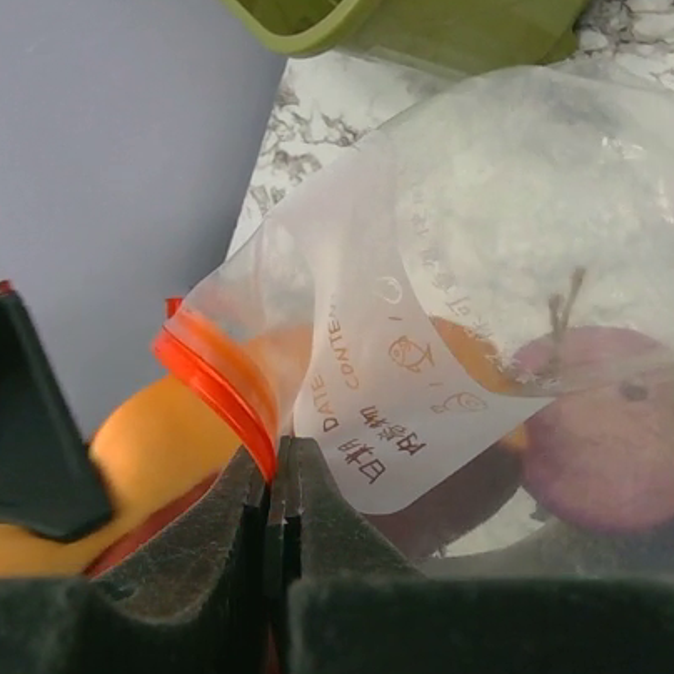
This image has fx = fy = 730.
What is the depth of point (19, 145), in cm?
62.5
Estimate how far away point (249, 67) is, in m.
0.690
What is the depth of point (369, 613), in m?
0.033
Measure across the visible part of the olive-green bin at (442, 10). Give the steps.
Physical size: about 19.2 cm
Opposite edges: (234, 13), (581, 13)
Apparent size = 581 - 234 = 347 px
